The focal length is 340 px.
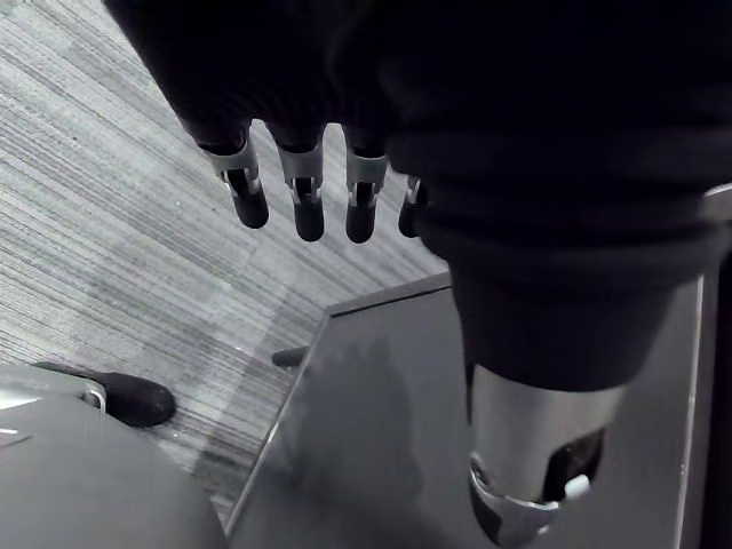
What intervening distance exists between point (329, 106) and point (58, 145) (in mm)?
655

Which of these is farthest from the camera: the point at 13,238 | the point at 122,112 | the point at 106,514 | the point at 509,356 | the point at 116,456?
the point at 122,112

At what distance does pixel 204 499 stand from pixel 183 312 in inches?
18.86

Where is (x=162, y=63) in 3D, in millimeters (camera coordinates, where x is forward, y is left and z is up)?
(67, 41, 43)

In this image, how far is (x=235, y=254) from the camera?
1.981 feet

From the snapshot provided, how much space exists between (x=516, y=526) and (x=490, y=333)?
5.9 cm

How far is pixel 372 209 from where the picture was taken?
18.2 cm

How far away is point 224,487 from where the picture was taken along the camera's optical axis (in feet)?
1.80

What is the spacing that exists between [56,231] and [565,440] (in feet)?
2.12

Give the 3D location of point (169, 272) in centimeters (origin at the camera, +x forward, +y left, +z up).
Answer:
(55.5, 33.0, 1.7)

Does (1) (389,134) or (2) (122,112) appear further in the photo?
(2) (122,112)

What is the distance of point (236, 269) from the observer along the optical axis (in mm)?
601

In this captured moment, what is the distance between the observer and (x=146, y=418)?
496mm

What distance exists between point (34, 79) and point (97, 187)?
183mm

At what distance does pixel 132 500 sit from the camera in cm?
11.3

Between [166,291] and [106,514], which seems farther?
[166,291]

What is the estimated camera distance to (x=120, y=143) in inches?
21.56

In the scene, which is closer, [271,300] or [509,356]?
[509,356]

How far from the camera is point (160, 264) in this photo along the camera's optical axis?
1.803 ft

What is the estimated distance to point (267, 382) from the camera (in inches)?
23.59

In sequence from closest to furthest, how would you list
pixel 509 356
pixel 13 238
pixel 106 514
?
pixel 509 356 → pixel 106 514 → pixel 13 238

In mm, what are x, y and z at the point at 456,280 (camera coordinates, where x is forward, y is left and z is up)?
(65, -15, 0)

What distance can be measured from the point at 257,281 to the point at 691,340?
590 mm
